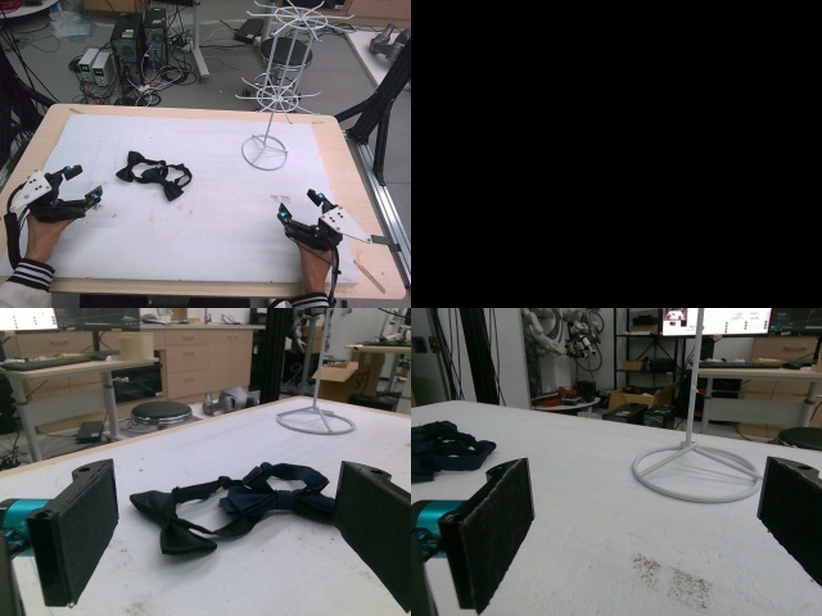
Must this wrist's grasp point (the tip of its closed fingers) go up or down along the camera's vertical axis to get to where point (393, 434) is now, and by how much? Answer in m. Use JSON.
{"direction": "up", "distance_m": 0.054}

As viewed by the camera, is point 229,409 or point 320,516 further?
point 229,409

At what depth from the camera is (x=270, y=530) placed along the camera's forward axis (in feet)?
0.817

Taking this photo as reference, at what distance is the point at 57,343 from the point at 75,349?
0.138 metres

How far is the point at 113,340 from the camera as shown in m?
2.025

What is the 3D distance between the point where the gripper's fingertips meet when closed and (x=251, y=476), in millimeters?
172

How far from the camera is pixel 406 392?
1.817 metres

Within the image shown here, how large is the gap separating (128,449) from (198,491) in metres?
0.176

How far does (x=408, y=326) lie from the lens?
227.6cm

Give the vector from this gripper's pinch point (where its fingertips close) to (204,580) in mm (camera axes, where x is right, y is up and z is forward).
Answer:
(-7, -78, 86)

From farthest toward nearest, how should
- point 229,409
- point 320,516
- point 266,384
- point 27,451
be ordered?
point 229,409 > point 27,451 > point 266,384 > point 320,516

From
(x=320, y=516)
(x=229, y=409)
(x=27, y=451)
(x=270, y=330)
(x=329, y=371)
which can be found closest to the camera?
(x=320, y=516)

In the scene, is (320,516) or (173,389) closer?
(320,516)

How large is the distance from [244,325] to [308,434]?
3.211m

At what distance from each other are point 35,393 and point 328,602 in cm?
232.9

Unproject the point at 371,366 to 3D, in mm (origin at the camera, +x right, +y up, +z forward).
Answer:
(1292, 745, 2189)

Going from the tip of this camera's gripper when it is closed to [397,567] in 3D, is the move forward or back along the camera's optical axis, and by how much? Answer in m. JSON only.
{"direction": "back", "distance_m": 0.041}

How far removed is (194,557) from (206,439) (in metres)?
0.255

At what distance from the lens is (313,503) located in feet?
0.851

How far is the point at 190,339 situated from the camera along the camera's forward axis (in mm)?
2925

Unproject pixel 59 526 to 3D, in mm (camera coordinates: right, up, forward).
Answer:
(-34, -15, 63)

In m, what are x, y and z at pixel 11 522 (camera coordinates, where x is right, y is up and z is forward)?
(-0.051, -0.016, 0.072)

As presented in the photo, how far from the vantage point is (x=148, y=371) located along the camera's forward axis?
2.876 metres

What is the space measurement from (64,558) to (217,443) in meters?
0.380

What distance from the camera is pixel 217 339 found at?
3.120m

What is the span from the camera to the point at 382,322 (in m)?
3.718
